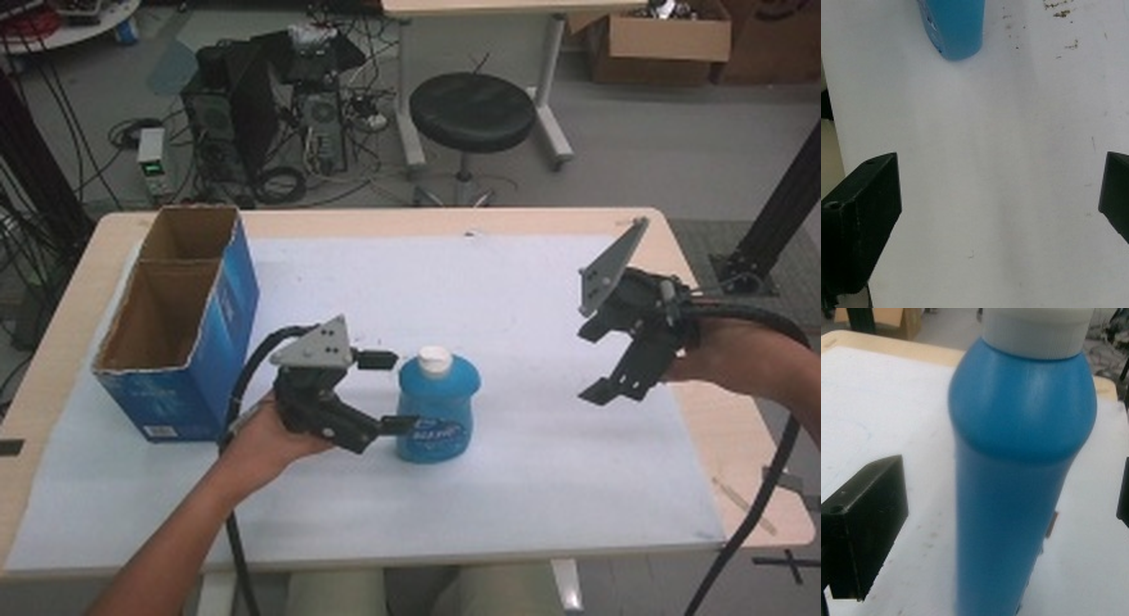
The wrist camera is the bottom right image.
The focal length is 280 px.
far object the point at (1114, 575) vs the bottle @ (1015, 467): the point at (1114, 575)
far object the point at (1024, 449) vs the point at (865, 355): the point at (865, 355)
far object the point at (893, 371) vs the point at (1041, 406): the point at (893, 371)
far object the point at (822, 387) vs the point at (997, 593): the point at (822, 387)
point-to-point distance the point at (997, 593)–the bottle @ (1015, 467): 7.8cm
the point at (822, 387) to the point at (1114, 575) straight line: 42.4cm
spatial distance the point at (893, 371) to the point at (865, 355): 7.9cm
